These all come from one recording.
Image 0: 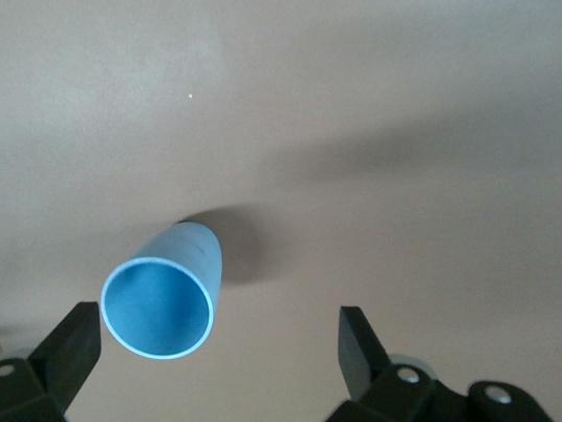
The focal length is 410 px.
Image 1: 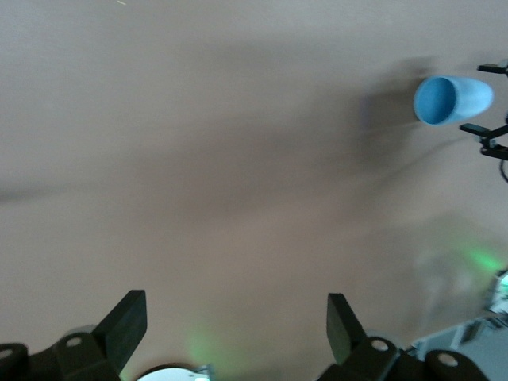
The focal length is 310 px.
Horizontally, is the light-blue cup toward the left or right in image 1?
right
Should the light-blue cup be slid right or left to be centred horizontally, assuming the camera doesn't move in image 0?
right
